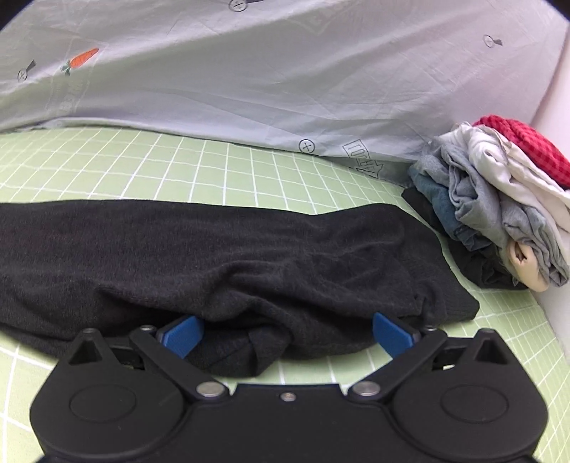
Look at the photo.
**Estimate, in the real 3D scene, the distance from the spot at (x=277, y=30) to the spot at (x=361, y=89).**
About 18 centimeters

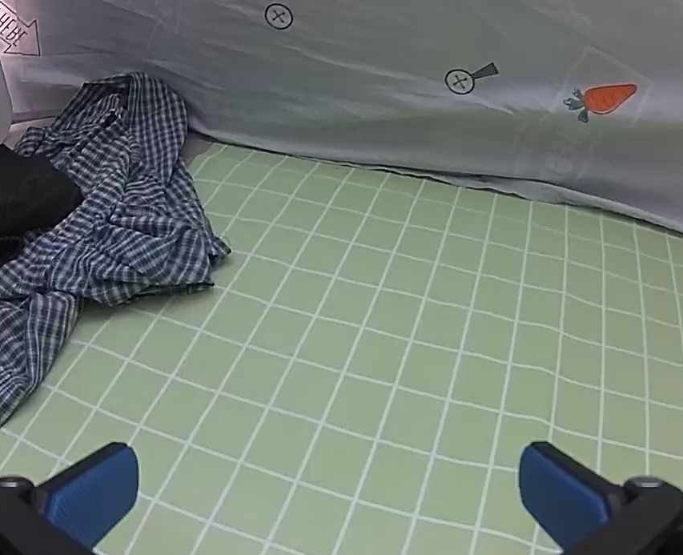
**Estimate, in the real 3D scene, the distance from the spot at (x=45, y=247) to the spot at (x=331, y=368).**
About 28 centimeters

